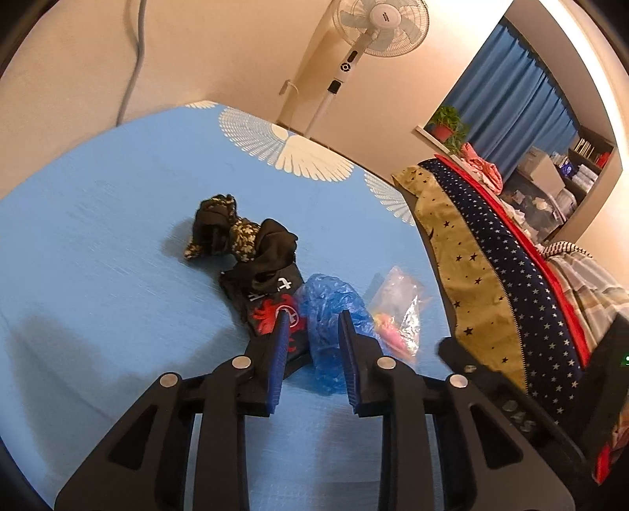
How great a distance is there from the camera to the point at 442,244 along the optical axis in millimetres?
638

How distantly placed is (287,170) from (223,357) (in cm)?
26.6

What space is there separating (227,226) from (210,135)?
23.6 cm

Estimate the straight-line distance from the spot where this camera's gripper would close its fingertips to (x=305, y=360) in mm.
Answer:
36

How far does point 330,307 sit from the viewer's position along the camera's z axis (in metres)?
0.14

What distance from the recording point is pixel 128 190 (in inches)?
6.30

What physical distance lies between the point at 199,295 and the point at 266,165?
0.709 ft

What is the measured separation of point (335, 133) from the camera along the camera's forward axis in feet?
4.25

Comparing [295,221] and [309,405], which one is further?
[295,221]

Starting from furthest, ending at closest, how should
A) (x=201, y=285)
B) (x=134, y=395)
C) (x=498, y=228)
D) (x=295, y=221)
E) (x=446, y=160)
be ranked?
(x=446, y=160)
(x=498, y=228)
(x=295, y=221)
(x=201, y=285)
(x=134, y=395)

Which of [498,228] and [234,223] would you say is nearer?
[234,223]

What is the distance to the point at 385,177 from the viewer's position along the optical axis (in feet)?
4.80

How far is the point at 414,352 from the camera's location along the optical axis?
18.5cm

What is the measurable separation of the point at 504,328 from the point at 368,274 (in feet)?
1.14

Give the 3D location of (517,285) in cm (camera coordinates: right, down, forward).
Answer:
(40.6, 5.8, 35.7)

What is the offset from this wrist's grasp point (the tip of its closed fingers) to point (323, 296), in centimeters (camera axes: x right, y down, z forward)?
(0.5, -1.1, 1.7)

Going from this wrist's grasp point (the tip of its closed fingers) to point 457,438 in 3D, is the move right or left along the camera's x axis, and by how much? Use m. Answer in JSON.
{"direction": "right", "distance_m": 0.041}

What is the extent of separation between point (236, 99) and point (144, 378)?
0.67m

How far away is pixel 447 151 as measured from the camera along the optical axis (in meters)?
1.26

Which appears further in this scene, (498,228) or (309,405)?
(498,228)

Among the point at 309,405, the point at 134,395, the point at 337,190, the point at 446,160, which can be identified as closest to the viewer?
the point at 134,395

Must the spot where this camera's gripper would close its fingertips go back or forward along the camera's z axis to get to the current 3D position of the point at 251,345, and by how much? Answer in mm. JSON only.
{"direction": "back", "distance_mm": 40}

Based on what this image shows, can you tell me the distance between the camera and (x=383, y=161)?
1.39 metres

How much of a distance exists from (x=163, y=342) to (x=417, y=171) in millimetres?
1048

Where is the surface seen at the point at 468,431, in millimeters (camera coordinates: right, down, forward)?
(43, 48, 44)

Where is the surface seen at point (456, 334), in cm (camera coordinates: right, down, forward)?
(29.7, 16.2, 43.1)

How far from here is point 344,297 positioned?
0.15m
